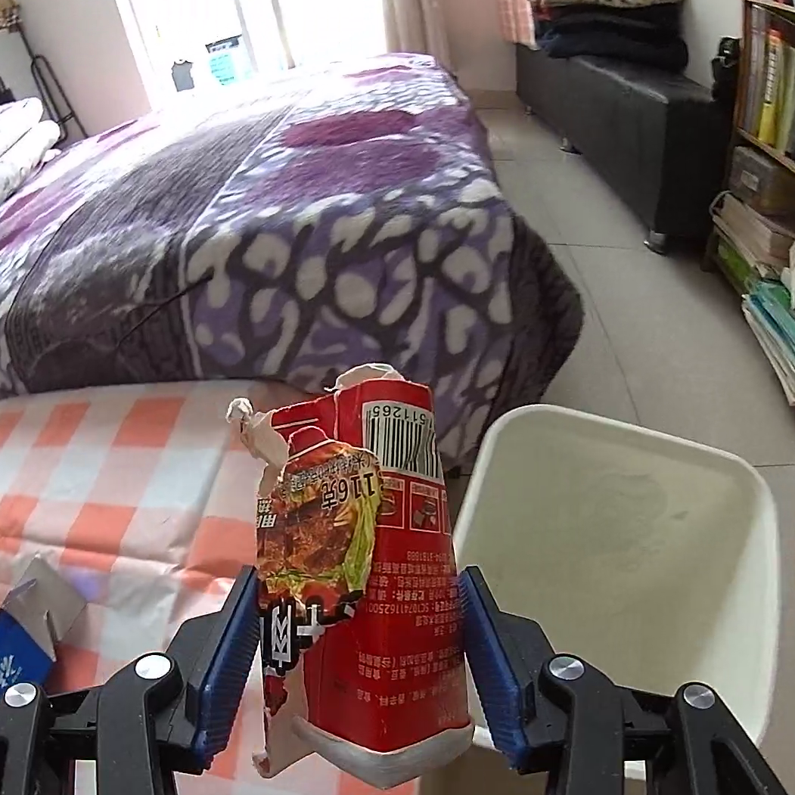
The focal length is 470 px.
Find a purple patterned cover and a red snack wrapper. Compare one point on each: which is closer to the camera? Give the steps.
Purple patterned cover: at (315, 228), depth ≈ 33.5 cm
Red snack wrapper: at (364, 689), depth ≈ 8.9 cm
Comparison: 8.9 < 33.5
Answer: red snack wrapper
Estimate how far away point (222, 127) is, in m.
0.645
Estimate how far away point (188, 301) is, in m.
0.367
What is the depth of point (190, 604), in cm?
26.0
